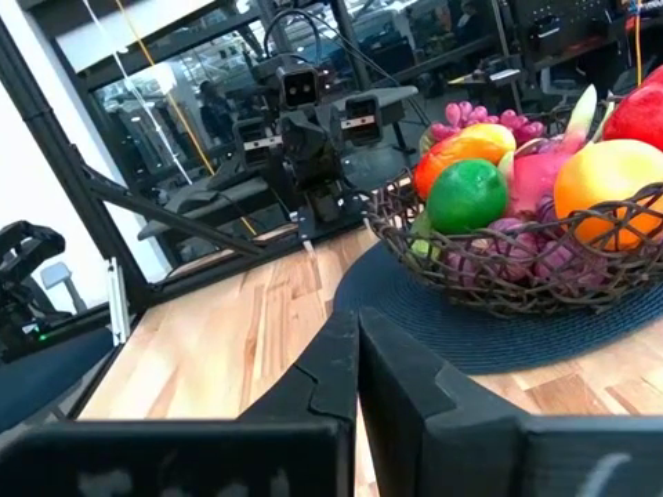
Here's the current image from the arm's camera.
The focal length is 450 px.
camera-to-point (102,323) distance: 0.773 m
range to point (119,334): 0.679 m
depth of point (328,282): 0.598 m
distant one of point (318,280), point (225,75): point (225,75)
